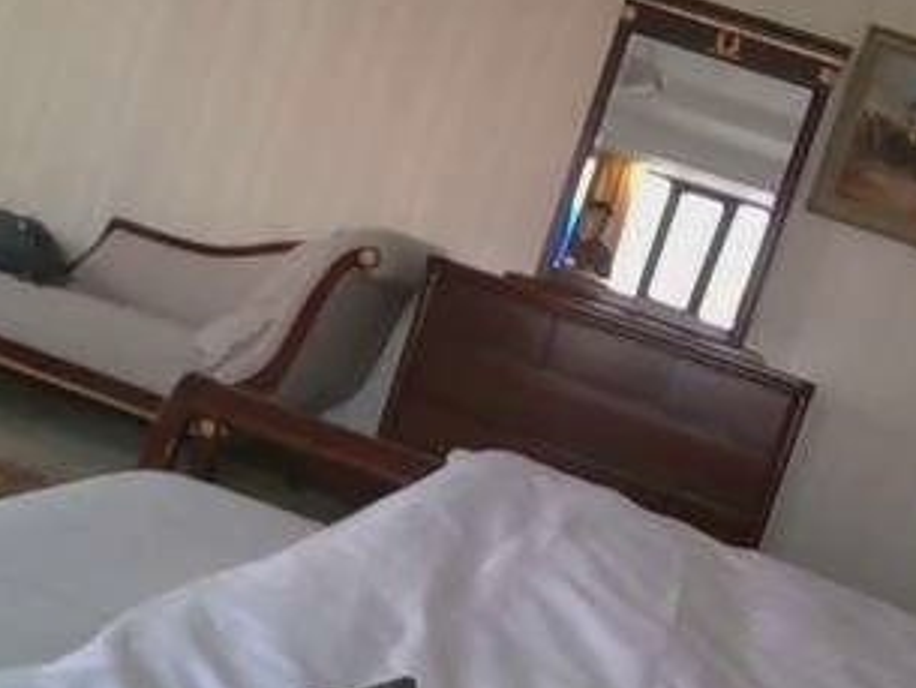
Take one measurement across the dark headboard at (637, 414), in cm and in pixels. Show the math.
Real span ~ 111.8 cm
Endpoints: (408, 344), (785, 459)
Span in the image = sqrt((785 - 408)**2 + (459 - 344)**2) = 394 px
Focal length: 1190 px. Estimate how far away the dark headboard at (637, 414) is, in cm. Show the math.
Depth = focal length * real span / span in the image = 1190 * 111.8 / 394 = 337.7 cm
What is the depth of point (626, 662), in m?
1.052
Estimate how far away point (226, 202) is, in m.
3.873
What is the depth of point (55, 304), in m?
3.323
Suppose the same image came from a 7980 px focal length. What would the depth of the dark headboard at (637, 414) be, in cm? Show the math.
Depth = focal length * real span / span in the image = 7980 * 111.8 / 394 = 2264.4 cm
